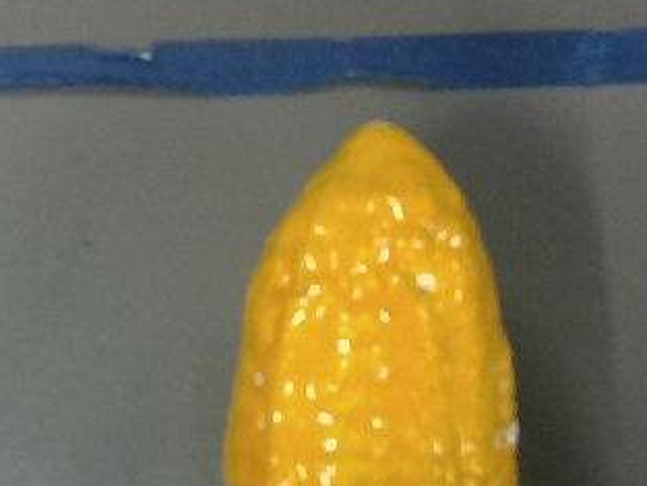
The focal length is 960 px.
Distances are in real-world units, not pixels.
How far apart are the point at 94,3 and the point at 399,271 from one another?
0.254 ft

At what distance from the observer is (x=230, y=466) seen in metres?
0.141

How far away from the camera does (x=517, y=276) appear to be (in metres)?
0.174

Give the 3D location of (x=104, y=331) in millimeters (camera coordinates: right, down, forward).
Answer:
(-39, 16, 170)

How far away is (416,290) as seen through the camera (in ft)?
0.450

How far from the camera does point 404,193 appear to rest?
0.141m

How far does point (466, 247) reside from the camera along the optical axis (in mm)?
141

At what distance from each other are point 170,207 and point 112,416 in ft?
0.127

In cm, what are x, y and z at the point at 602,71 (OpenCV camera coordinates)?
(5.0, -3.1, 17.7)

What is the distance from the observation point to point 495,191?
0.175m

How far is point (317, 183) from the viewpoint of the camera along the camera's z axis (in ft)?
0.481

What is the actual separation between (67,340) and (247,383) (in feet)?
0.145

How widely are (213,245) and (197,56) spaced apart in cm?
3.3

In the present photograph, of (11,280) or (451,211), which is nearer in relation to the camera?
(451,211)

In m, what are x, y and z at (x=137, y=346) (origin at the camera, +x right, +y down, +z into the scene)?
(-0.033, 0.018, 0.170)

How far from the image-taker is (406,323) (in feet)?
0.445

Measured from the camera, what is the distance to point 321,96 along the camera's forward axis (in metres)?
0.174

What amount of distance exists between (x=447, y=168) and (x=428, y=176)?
1.22 inches

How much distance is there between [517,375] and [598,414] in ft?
0.054

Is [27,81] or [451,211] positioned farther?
[27,81]

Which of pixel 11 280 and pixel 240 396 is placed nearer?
pixel 240 396
